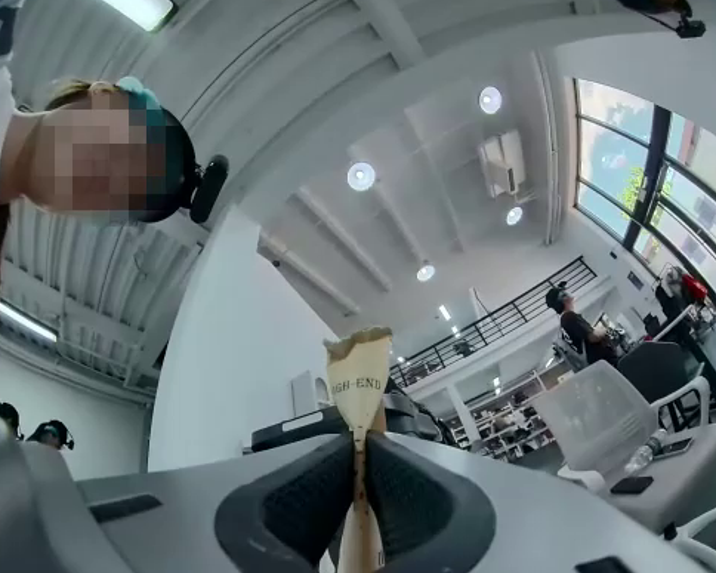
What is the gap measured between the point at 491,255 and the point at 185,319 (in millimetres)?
6641

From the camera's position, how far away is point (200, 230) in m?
1.50

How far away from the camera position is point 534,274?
4.82 metres

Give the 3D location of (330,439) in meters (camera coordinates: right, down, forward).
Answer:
(-0.013, 0.070, 0.087)

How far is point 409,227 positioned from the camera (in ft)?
17.39

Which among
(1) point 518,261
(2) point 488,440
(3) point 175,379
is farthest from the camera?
(1) point 518,261

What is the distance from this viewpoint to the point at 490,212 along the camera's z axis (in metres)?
5.17

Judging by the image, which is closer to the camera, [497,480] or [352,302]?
[497,480]

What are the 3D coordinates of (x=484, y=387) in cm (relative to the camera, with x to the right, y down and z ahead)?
(312.0, 237.2, 463.7)

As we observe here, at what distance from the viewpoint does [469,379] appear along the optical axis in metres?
4.75

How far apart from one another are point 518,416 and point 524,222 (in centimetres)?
498.2

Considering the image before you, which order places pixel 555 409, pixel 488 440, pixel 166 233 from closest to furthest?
1. pixel 555 409
2. pixel 166 233
3. pixel 488 440

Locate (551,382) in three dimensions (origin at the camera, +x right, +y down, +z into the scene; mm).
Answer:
(4083, 1858, 3501)

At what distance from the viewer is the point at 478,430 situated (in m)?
3.92

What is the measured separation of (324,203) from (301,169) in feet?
11.76

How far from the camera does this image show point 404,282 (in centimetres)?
637.6

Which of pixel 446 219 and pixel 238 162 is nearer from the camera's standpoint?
pixel 238 162

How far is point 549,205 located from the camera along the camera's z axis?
168.58 inches

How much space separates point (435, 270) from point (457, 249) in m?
0.85

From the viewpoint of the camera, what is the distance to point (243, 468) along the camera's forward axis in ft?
0.18

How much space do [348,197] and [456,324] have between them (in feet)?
13.49

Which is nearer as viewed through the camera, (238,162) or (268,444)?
(268,444)

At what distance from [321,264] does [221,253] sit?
15.458 ft
